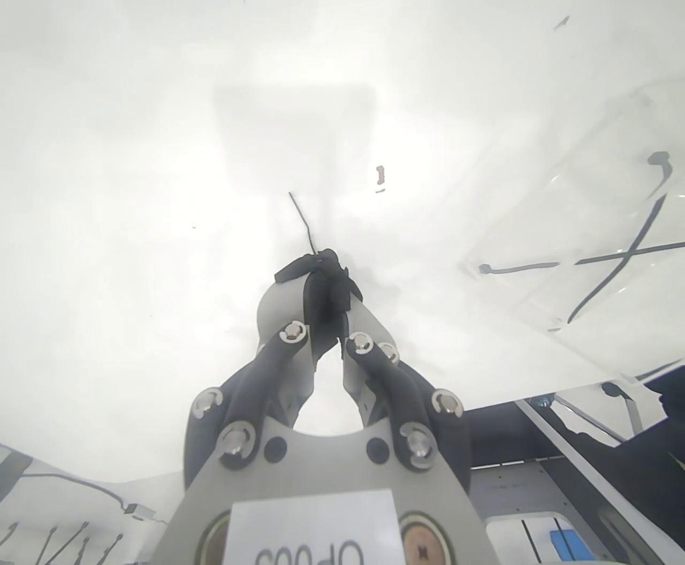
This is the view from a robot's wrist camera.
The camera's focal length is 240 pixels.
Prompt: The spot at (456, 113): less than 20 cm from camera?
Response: Yes.

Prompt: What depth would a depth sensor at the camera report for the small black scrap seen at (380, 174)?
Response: Approx. 11.1 cm.

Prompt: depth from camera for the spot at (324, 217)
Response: Approx. 12.2 cm.

